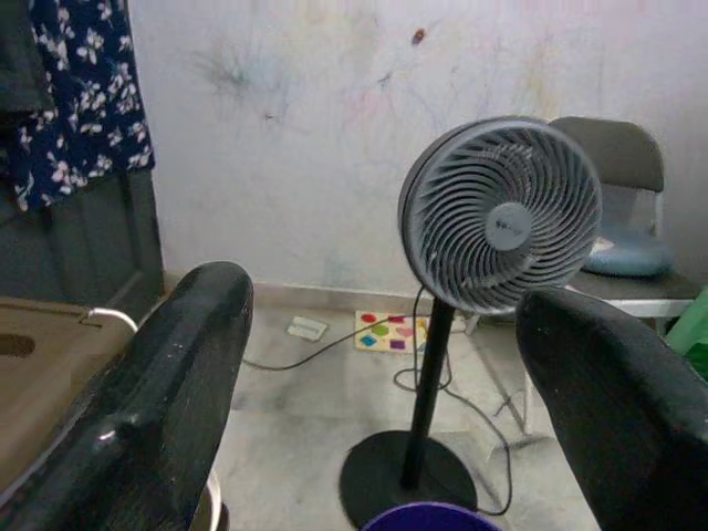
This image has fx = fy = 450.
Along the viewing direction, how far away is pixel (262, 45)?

The depth is 1.107 m.

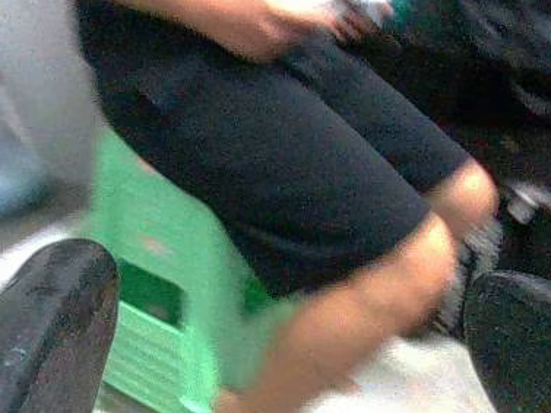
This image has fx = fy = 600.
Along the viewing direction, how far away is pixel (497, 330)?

The depth is 0.094 m.

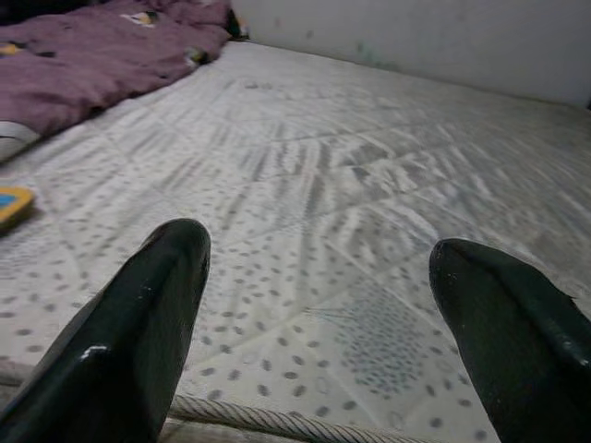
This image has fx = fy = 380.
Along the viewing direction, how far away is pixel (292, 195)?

The depth is 0.430 m.

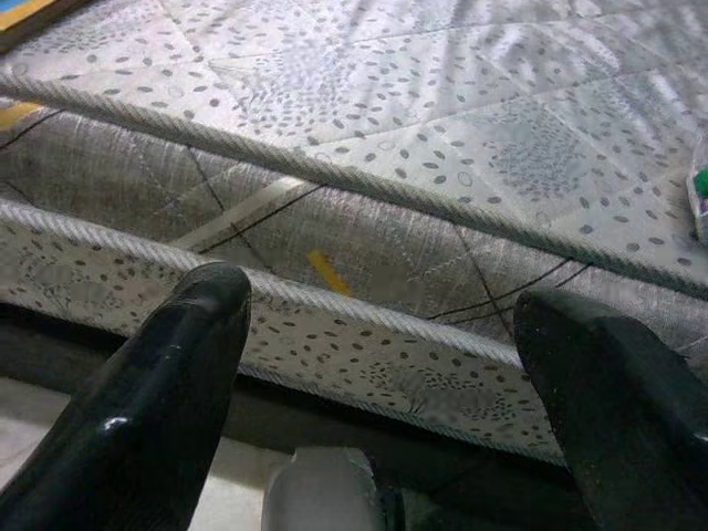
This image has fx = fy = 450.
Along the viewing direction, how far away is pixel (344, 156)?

The depth is 0.243 m.

